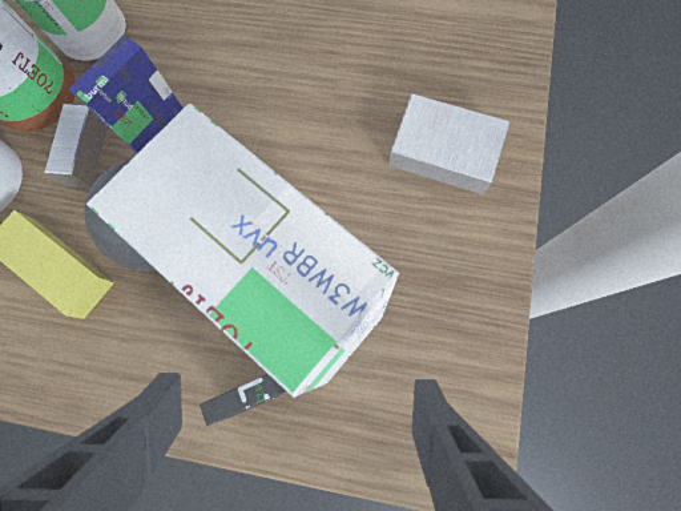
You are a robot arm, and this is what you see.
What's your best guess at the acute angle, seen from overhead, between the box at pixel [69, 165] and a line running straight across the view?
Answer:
84°.
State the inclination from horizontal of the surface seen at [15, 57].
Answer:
90°.
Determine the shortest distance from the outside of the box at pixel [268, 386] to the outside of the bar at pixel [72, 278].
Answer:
108 mm.
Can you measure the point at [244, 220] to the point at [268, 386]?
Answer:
103 mm.
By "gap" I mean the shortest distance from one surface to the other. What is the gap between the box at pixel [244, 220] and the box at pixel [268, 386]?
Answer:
11 mm.
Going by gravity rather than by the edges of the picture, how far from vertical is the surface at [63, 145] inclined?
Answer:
90°.
